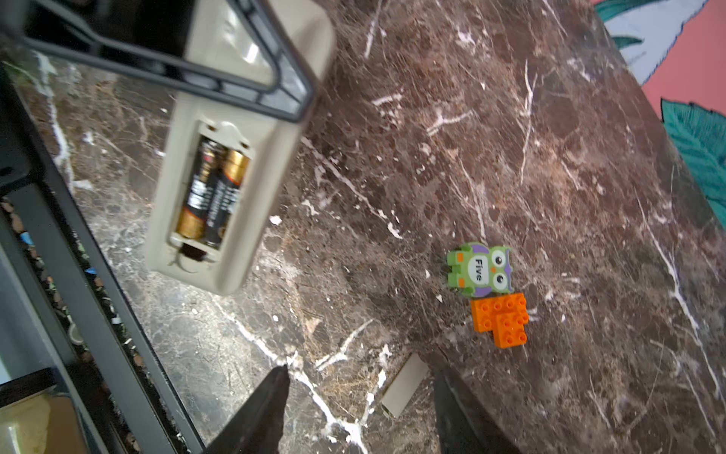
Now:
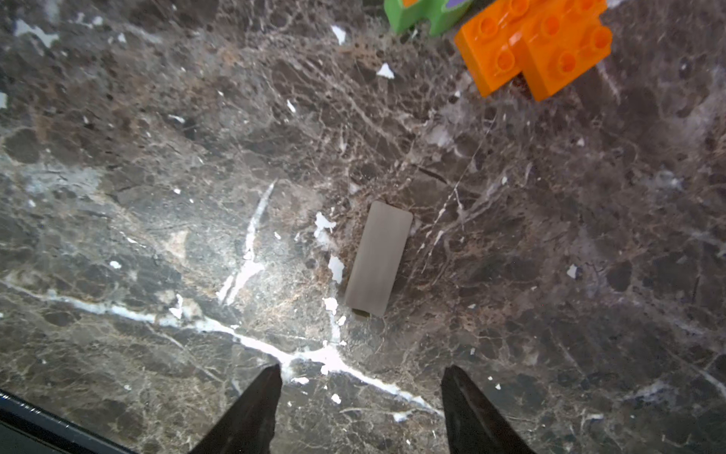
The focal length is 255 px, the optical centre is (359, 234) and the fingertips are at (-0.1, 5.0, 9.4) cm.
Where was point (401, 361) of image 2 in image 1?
[391, 453]
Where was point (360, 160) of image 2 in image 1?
[415, 330]
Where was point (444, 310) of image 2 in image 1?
[425, 431]
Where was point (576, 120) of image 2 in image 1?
[509, 360]
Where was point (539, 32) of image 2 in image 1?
[502, 321]
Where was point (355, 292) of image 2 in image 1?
[389, 398]
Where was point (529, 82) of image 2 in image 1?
[494, 336]
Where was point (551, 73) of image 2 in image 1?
[503, 339]
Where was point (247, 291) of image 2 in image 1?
[332, 367]
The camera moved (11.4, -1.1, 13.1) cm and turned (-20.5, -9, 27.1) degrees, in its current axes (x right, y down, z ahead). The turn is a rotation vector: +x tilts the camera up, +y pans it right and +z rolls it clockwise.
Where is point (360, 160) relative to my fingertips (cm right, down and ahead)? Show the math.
Match in image 1: (415, 330)
Lens distortion: small
Corrected for the turn = (415, 330) rotated by (20.5, 9, -27.1) degrees = (471, 195)
Parallax in x = 471 - 360 = 111 px
Pixels from centre = 471 - 359 = 112 px
Depth = (focal length · move right - pixels from centre · move ahead) / parallax = (255 · 11.4 - 112 · 13.1) / 111 = (2907 - 1467.2) / 111 = 1439.8 / 111 = 13.0 cm
Right of the camera ≈ 0.1 cm
Down from the camera ≈ -3.5 cm
From the fingertips = (right, down, depth) - fingertips = (0.1, -3.5, 13.0) - (-0.1, 5.0, 9.4) = (0.2, -8.5, 3.6) cm
Would closing now pinch that exact spot? no
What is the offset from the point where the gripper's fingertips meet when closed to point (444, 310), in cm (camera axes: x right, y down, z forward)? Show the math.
Match in image 1: (425, 431)
Lens distortion: small, but non-square pixels can throw off triangulation
Estimated depth ≈ 15.1 cm
Right of the camera ≈ 5.0 cm
Down from the camera ≈ 4.2 cm
From the fingertips = (right, down, depth) - fingertips = (5.0, 4.2, 15.1) - (-0.1, 5.0, 9.4) = (5.1, -0.8, 5.7) cm
Would closing now pinch that exact spot? no
